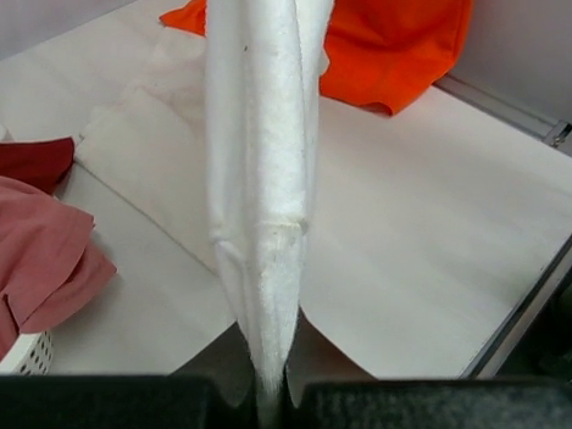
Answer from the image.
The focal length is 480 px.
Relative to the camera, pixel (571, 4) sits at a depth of 555 millimeters.
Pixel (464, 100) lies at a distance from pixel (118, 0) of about 559 millimeters.
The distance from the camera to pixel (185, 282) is 433 millimeters.
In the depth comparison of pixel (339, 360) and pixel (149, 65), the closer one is pixel (339, 360).
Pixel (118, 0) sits 777 millimeters from the camera.
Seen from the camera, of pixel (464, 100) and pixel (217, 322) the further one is pixel (464, 100).
